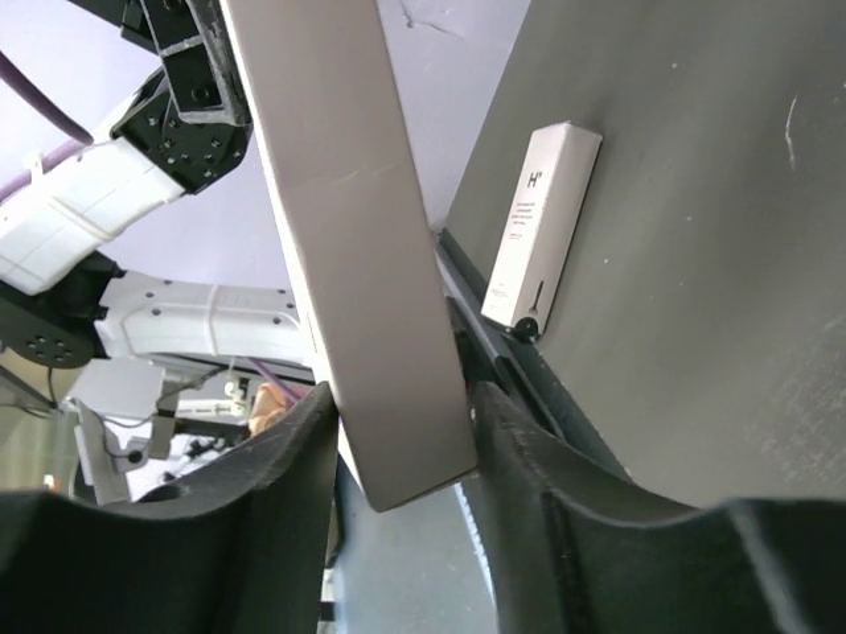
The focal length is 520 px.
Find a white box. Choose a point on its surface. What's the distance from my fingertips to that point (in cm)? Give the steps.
Where the fingertips would meet: pixel (409, 391), depth ~ 14.9 cm
White box: pixel (562, 151), depth ~ 39.6 cm
Forward = object depth - fingertip depth = 39.6 - 14.9 = 24.7 cm
Right of the fingertips ~ 11.1 cm
Down from the fingertips ~ -15.1 cm
Straight-line distance = sqrt(forward**2 + right**2 + down**2) = sqrt(24.7**2 + 11.1**2 + (-15.1)**2) = 31.0 cm
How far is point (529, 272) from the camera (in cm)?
40.9
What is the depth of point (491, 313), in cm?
44.4
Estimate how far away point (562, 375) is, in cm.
39.1
